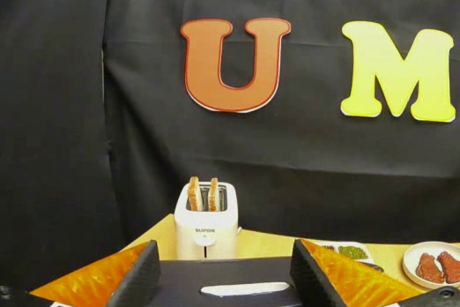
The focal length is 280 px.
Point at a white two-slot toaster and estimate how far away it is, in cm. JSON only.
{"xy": [205, 223], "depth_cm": 46.4}
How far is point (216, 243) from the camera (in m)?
0.462
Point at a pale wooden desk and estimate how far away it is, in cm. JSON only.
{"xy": [282, 244], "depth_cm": 63.2}
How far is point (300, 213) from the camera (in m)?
0.748
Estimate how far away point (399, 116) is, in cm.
66.1
